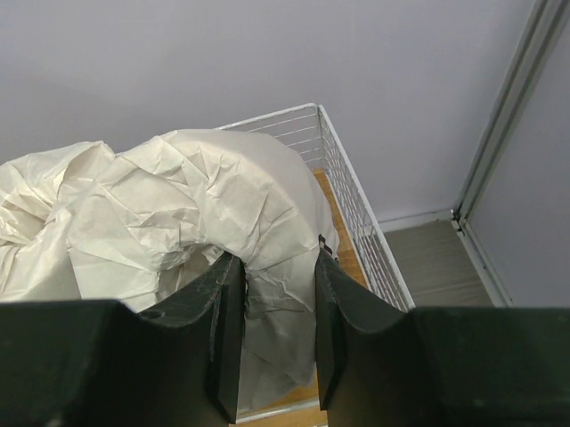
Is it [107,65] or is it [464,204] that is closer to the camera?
[107,65]

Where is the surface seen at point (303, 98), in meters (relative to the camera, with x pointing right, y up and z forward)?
(0.025, 0.169, 0.513)

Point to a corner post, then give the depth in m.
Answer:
[508, 108], 0.543 m

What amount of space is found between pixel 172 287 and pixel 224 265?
1.26 inches

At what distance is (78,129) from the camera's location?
0.508m

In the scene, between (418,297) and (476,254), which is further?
(476,254)

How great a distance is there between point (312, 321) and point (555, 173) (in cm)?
53.2

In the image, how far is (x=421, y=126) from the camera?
585 millimetres

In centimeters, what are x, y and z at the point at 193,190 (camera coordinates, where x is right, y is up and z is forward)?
(-3.2, 0.8, 12.1)

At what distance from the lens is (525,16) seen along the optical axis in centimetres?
45.8

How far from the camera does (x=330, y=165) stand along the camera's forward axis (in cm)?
31.1

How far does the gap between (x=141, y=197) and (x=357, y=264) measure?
18.2cm

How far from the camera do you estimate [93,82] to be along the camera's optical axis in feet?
1.491

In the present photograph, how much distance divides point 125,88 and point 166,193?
1.375 ft

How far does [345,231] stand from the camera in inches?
11.19

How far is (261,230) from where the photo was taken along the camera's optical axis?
4.77 inches

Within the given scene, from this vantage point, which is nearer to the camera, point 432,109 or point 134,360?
point 134,360

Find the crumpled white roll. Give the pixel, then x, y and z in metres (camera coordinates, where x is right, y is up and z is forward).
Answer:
(178, 213), at (-0.038, 0.000, 0.123)

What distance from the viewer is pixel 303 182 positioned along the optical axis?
140mm
